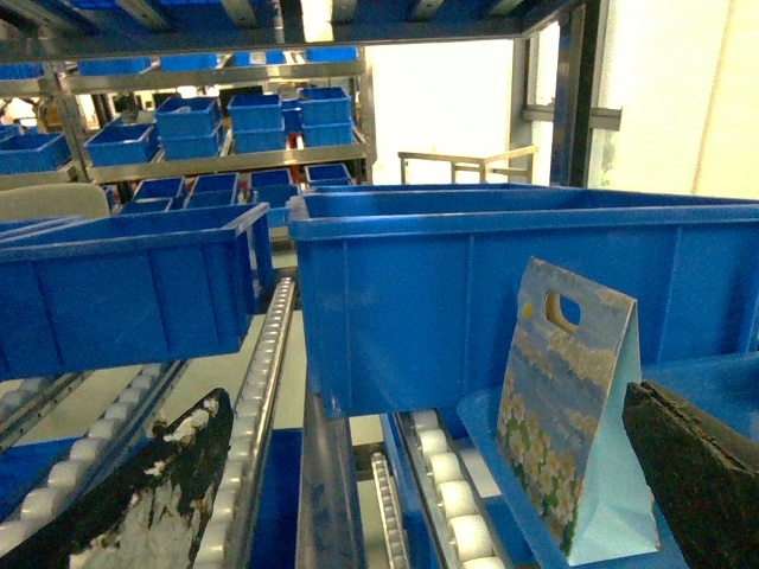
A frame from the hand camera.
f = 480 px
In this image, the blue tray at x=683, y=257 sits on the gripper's right.
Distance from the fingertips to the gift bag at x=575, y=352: 198 mm.
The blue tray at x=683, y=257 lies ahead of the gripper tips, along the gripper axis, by 311 mm.
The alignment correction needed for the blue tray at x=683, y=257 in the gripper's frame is 256 mm right and 122 mm down.
